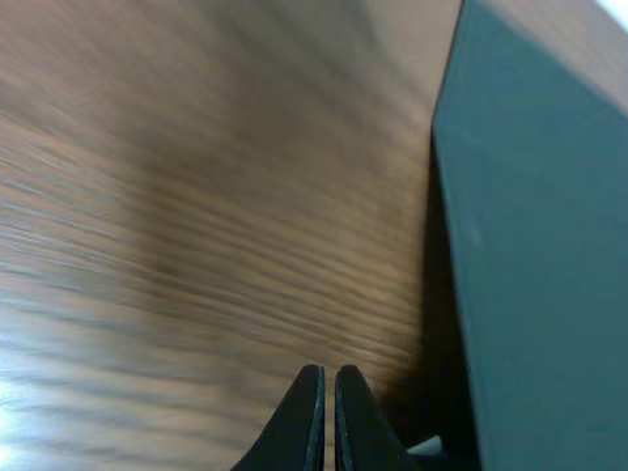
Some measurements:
> Does the camera see the point at column 139, row 432 at a greater distance than the point at column 414, row 355? (Y/N)
N
> Is the point at column 611, row 336 located more distant from the camera compared to the point at column 73, row 448? (Y/N)
Y
> Which is further into the scene, the point at column 416, row 241 or the point at column 237, row 237?
The point at column 416, row 241
> Give an estimate of the distance between the point at column 611, row 336 and the point at column 576, row 255.
46 mm
